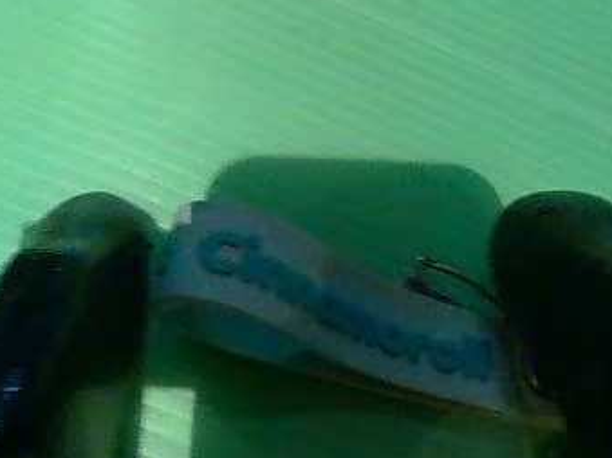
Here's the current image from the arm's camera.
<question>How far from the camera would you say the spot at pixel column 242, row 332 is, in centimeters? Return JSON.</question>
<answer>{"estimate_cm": 9.1}</answer>
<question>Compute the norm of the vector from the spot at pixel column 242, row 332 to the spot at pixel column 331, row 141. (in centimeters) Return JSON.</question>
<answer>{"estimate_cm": 2.8}</answer>
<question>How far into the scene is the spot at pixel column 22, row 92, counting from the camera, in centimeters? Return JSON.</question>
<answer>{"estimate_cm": 10.7}</answer>
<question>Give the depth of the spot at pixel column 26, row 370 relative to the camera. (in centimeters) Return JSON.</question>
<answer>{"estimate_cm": 6.3}</answer>
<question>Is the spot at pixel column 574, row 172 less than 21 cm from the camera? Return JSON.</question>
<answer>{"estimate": true}</answer>
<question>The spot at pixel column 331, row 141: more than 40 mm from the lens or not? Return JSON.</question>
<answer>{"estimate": true}</answer>
